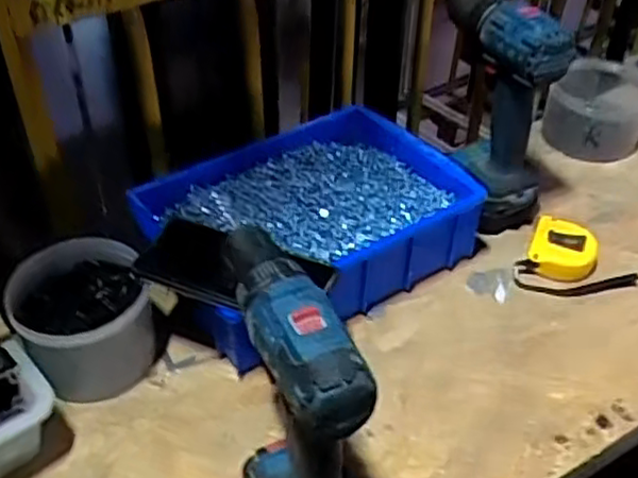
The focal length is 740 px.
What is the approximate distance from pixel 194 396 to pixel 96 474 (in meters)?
0.101

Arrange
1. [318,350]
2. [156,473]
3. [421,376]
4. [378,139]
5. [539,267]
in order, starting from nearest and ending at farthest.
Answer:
[318,350]
[156,473]
[421,376]
[539,267]
[378,139]

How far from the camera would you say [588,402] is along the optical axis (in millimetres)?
633

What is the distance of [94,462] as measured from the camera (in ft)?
1.923

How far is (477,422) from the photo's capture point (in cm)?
61.9

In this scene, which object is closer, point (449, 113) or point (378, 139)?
point (378, 139)

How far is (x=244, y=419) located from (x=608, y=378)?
31.6cm

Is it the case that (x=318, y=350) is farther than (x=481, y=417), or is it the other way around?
(x=481, y=417)

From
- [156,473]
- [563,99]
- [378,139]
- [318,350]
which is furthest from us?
[563,99]

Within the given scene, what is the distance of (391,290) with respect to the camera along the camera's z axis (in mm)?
712

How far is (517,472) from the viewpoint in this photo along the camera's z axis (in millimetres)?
585

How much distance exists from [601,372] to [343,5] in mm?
591

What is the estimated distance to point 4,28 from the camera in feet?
2.255

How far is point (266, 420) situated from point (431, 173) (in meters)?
0.305

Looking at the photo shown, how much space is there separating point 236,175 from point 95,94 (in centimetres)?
22.3

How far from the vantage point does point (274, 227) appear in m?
0.705

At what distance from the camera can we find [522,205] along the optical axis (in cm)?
77.7

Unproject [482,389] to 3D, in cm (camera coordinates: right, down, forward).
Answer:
(14.0, 12.9, 64.4)

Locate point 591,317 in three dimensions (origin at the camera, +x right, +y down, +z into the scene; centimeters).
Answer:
(25.3, 7.3, 70.1)

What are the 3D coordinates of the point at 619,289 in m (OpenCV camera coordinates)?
(0.288, 0.048, 0.725)

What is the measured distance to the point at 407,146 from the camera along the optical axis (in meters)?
0.796

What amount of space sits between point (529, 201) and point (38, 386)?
0.506 metres

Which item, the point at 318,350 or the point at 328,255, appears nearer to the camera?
the point at 318,350
